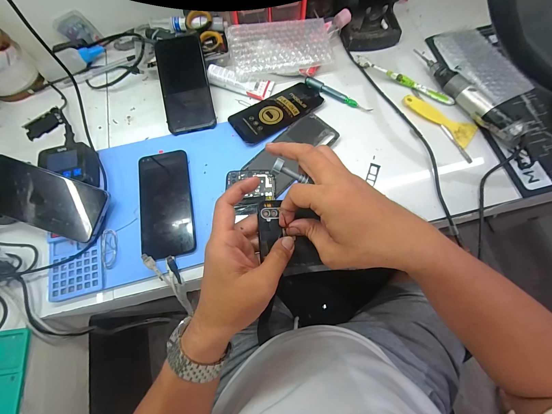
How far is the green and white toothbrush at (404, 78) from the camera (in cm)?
45.8
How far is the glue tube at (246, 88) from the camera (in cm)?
45.6
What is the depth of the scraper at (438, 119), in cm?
43.3
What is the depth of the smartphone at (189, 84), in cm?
43.2
